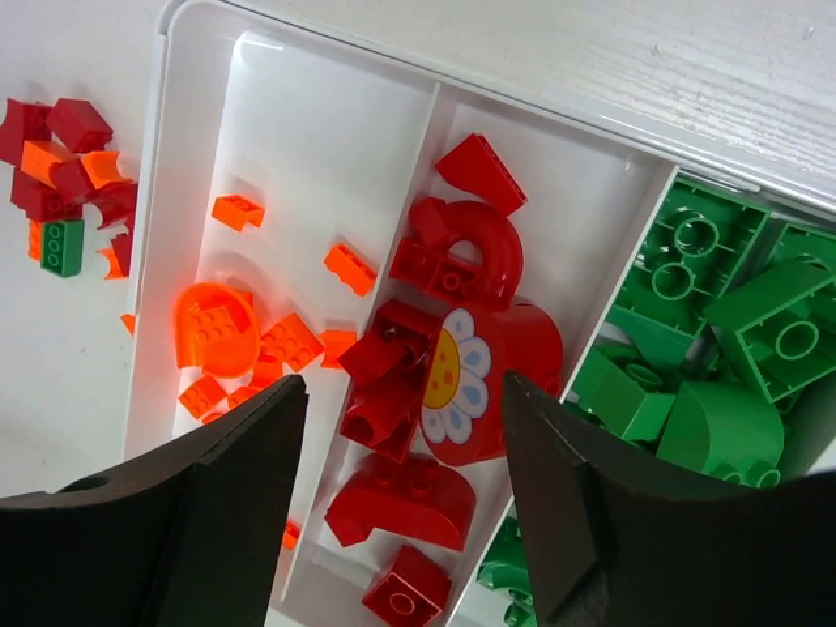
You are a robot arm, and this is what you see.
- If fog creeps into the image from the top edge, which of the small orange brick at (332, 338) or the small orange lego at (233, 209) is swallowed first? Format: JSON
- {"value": "the small orange lego"}
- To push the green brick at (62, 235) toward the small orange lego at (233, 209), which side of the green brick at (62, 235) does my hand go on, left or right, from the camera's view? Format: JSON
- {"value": "left"}
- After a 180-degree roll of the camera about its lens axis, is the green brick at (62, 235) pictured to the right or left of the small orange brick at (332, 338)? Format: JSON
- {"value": "right"}
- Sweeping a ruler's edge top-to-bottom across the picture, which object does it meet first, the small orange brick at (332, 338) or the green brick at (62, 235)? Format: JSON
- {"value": "the green brick"}
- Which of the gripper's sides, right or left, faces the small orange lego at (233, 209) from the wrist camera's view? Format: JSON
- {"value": "left"}
